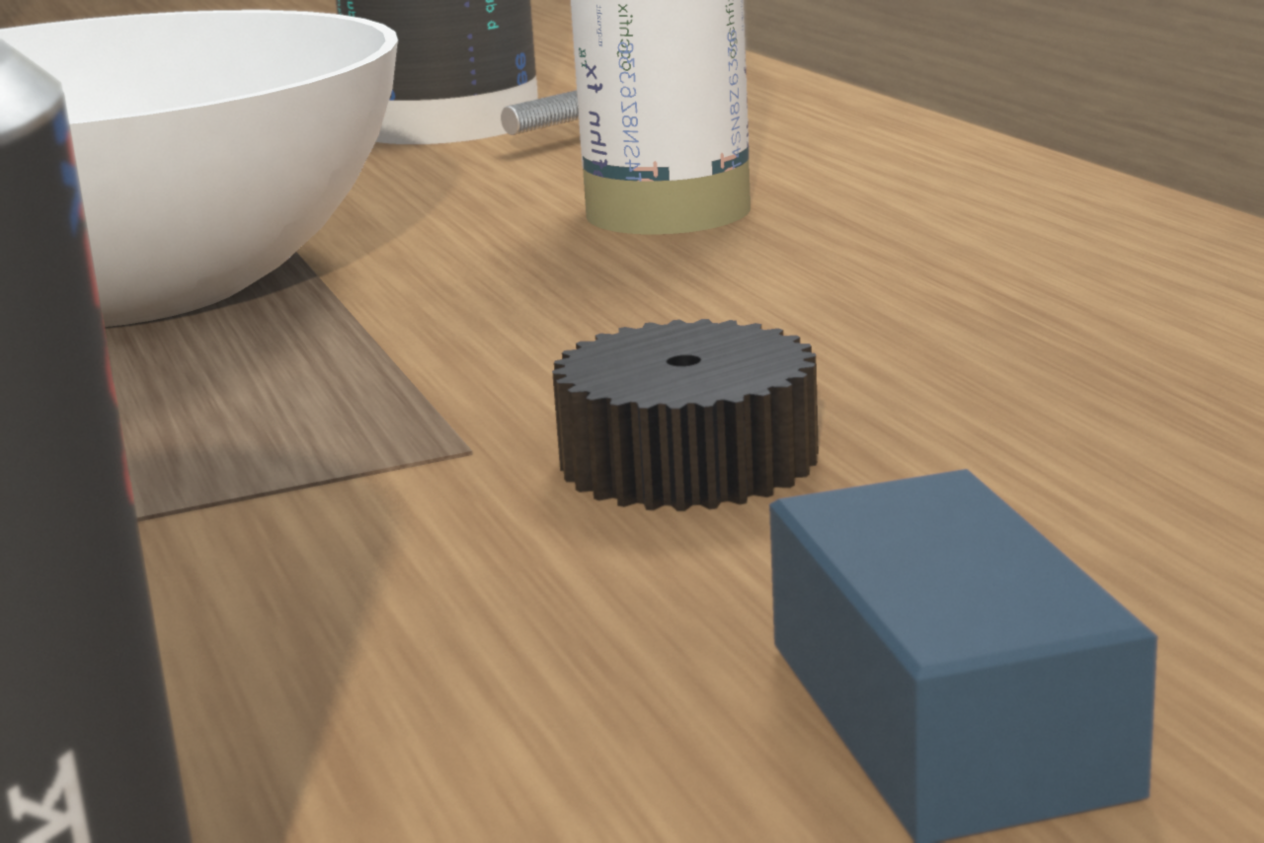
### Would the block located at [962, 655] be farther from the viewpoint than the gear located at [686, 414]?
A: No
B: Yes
A: No

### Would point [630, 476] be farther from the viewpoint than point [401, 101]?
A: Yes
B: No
B: No

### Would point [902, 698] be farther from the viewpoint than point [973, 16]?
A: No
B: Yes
A: No

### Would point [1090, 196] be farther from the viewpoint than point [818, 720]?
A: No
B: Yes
B: Yes

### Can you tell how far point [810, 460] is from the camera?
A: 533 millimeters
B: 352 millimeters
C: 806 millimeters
B: 352 millimeters

